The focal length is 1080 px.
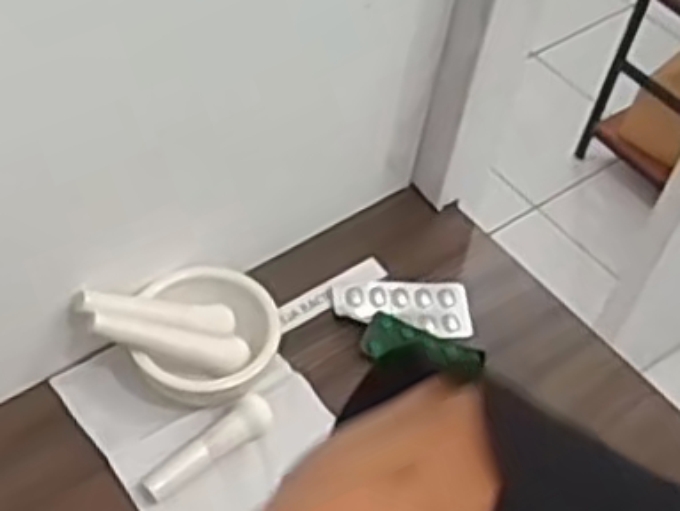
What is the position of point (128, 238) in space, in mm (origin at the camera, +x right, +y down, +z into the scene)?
(-138, -11, 696)

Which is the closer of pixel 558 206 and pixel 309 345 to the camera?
pixel 309 345

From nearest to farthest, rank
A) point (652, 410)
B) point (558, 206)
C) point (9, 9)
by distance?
point (9, 9) → point (652, 410) → point (558, 206)

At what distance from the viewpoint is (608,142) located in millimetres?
1945

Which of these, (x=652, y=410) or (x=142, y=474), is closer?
(x=142, y=474)

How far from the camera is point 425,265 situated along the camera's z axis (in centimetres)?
81.1

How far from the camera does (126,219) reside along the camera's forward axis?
69.1 centimetres

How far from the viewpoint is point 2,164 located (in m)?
0.653

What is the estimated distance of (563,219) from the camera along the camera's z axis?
1917 mm

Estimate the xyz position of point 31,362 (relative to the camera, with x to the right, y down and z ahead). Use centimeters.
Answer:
(-20.4, 7.1, 70.1)

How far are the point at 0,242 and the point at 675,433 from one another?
1.517 ft

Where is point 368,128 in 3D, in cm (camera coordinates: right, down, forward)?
(1.9, -8.8, 74.5)

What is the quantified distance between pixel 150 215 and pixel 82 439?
15.0 cm

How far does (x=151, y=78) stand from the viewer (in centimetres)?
65.4

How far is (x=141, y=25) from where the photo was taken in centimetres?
63.9

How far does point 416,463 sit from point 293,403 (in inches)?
19.56

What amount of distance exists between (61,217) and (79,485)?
0.555ft

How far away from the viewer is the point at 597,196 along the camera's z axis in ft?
6.381

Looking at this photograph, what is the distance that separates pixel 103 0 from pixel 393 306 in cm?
29.5

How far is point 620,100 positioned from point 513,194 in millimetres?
245

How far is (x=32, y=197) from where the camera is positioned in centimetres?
66.7

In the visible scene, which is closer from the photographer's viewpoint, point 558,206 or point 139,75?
point 139,75

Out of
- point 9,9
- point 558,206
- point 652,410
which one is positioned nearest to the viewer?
point 9,9
